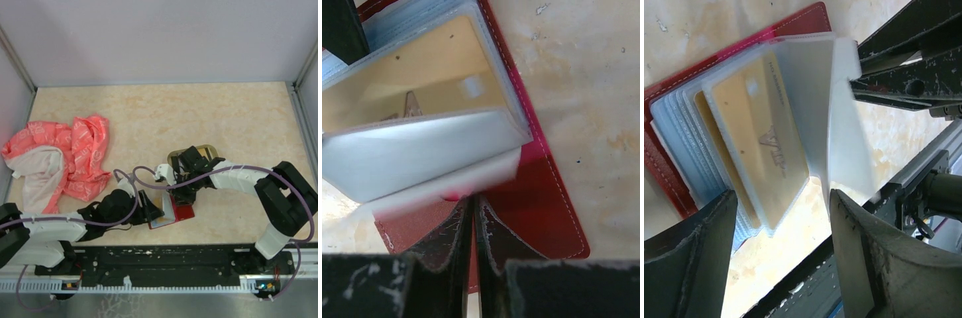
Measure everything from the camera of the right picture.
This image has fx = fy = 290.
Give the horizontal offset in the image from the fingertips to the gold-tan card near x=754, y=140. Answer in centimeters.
About 1.4 cm left.
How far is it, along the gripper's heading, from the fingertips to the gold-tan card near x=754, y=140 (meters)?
About 0.020 m along the axis.
